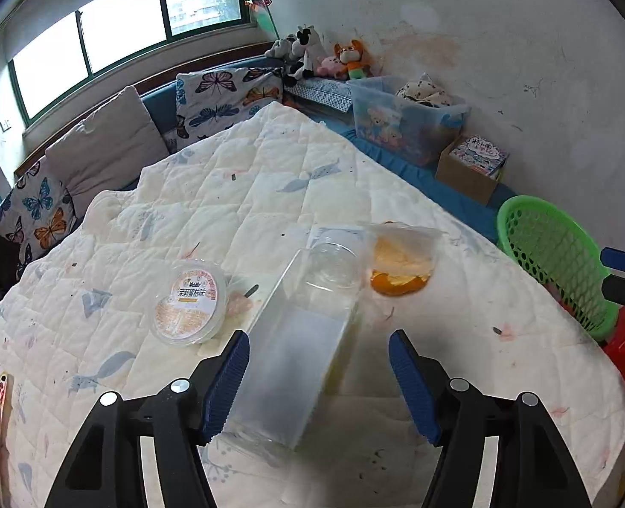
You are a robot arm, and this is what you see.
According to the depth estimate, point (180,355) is 6.9in from the camera.
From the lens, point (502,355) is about 6.1in away.
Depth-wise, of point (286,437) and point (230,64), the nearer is point (286,437).
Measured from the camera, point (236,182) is 12.5in away.
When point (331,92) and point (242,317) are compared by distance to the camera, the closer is point (242,317).
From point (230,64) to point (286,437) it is 68.5in.
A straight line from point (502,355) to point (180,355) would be 10.0in long.
